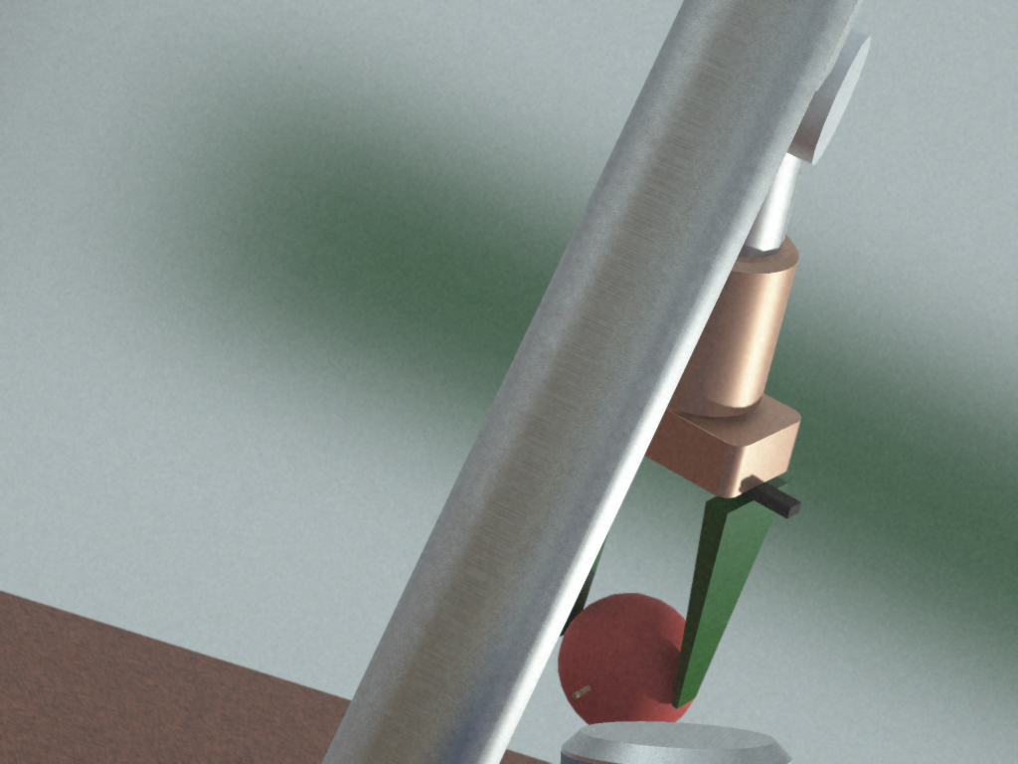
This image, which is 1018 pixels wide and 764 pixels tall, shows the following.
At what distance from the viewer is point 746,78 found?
644mm

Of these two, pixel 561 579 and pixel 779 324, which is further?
pixel 779 324

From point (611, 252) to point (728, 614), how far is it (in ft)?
1.516

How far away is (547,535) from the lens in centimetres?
63.8

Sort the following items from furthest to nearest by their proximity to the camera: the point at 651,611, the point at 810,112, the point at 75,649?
the point at 75,649, the point at 651,611, the point at 810,112

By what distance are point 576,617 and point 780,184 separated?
23.4 centimetres

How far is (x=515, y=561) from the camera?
63.7cm

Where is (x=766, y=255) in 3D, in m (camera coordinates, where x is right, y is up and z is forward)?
(0.101, 0.050, 1.005)

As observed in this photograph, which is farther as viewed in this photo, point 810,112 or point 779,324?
point 779,324

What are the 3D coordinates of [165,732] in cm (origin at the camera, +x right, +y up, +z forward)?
(-61.8, -63.1, 461.8)

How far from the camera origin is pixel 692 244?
64.3 centimetres

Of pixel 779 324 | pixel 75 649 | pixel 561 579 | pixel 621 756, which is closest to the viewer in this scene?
pixel 621 756

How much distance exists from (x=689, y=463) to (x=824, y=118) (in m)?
0.156

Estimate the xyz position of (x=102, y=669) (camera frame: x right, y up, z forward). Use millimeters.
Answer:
(-766, -543, 4836)

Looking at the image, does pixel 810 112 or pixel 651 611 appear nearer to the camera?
pixel 810 112

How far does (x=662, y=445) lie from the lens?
3.400 ft

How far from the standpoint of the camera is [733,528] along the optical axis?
103.9cm

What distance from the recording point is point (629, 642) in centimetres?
109.0

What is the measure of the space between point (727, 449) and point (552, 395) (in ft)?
1.257

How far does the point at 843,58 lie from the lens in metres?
0.958

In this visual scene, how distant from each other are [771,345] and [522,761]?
460.1 cm

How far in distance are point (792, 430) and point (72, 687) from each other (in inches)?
147.49

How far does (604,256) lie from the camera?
64.4 cm
